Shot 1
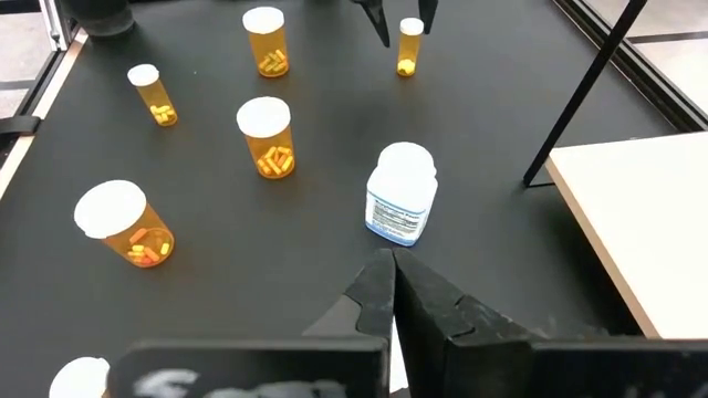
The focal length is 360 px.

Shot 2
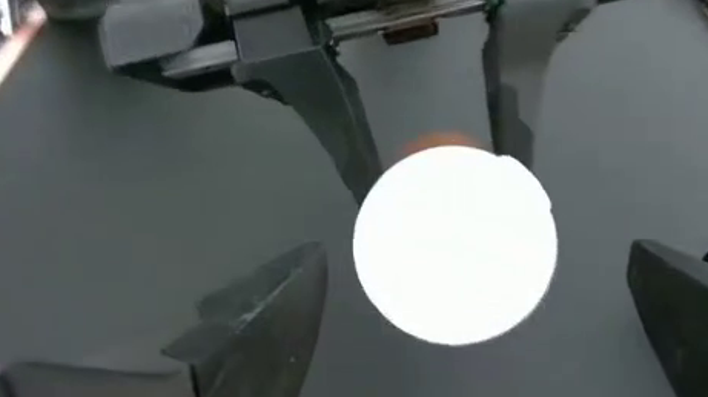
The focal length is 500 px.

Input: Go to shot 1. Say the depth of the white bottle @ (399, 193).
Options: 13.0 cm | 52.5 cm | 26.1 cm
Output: 26.1 cm
